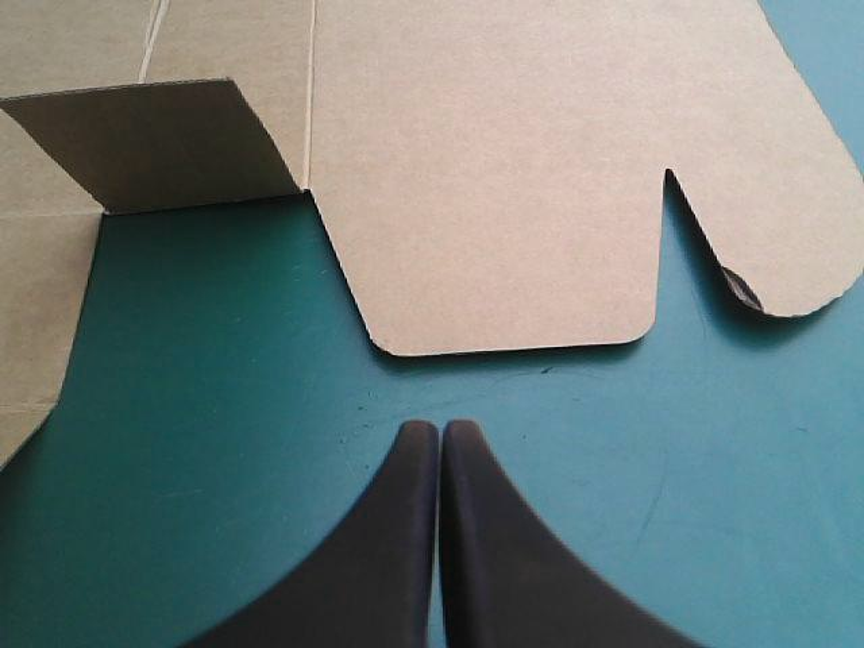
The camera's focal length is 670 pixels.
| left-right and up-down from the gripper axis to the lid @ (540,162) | 0.055 m right, 0.014 m up. |
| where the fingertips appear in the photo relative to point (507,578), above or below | Above. |
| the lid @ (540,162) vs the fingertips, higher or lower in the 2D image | Higher. |
